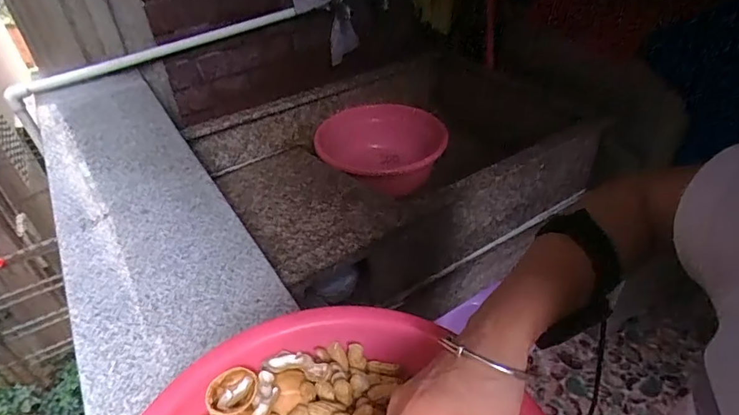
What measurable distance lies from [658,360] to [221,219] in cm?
154.4

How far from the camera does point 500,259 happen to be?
110.1 cm

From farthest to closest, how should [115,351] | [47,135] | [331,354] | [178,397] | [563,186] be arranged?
1. [563,186]
2. [47,135]
3. [115,351]
4. [331,354]
5. [178,397]

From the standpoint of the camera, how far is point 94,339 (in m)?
0.435

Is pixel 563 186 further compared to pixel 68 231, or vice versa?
pixel 563 186

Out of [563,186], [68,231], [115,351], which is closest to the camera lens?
[115,351]

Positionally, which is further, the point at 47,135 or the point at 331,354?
the point at 47,135

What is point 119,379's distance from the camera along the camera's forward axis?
1.322 ft

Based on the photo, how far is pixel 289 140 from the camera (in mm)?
1244

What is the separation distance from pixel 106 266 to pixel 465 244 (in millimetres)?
715

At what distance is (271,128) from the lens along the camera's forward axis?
117.6cm

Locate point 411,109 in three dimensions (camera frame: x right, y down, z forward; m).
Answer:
(0.114, -0.269, 1.249)

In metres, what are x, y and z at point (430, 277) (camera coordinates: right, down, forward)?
(0.134, 0.154, 1.003)

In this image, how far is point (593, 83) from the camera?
1187mm

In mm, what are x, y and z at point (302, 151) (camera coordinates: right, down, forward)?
(-180, -149, 1220)

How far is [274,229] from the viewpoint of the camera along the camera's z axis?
885 millimetres

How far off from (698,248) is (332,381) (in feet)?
0.833

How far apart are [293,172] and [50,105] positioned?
497 millimetres

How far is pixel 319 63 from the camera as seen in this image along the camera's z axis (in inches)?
50.32

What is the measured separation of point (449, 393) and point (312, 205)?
0.732 meters

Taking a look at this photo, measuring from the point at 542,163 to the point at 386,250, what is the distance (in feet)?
1.379

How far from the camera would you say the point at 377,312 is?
13.67 inches

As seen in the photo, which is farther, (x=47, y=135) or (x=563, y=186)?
(x=563, y=186)
